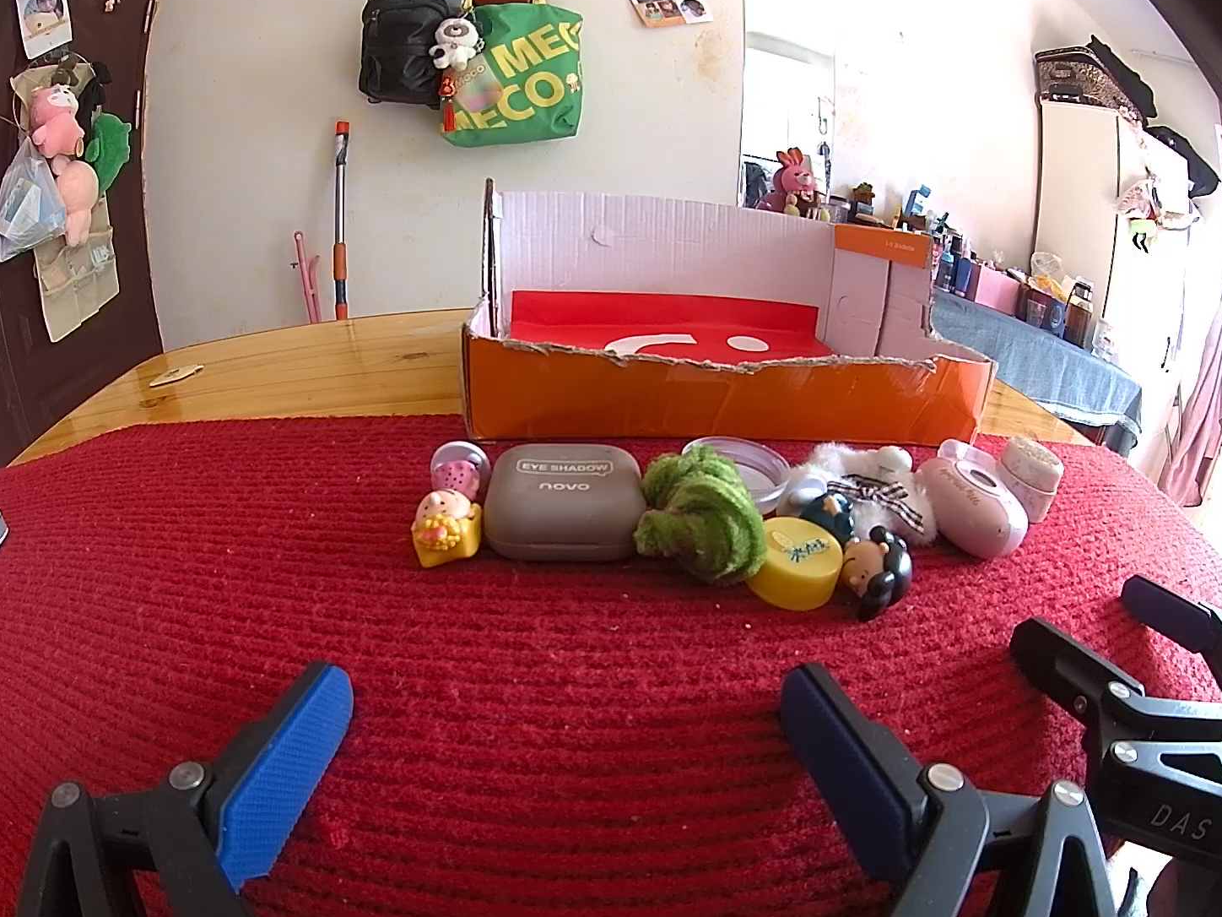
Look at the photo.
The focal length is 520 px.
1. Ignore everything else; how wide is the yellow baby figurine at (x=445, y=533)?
Looks like 2.1 centimeters.
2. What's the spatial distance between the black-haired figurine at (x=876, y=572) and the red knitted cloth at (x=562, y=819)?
Approximately 11.3 centimeters.
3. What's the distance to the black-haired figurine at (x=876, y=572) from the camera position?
Maybe 13.5 centimeters.
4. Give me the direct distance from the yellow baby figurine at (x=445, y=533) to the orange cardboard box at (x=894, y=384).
That's roughly 20.2 centimeters.
